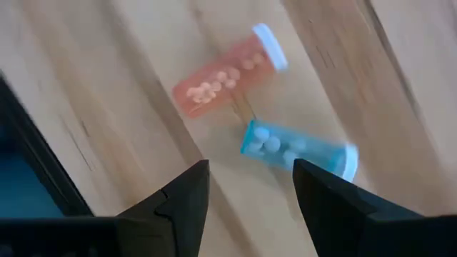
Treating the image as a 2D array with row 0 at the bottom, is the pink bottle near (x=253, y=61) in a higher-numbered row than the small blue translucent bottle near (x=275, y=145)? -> yes
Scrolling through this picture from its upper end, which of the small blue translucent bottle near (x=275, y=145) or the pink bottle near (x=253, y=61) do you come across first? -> the pink bottle
